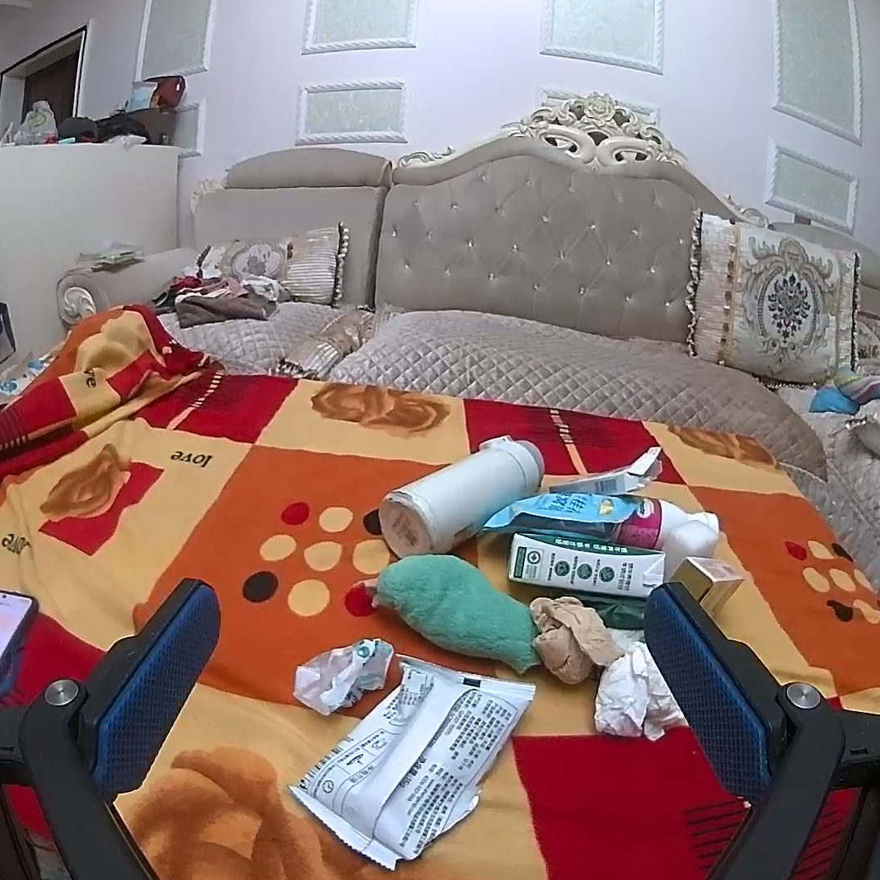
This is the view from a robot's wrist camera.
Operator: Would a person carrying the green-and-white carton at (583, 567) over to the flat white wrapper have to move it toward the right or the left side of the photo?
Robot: left
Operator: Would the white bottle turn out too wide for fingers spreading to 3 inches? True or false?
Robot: false
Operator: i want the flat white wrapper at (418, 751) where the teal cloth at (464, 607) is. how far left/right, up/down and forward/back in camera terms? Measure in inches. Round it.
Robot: right by 1 inch, up by 2 inches and forward by 4 inches
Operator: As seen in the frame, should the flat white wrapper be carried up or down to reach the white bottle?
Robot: up
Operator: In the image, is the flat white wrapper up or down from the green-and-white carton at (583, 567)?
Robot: down
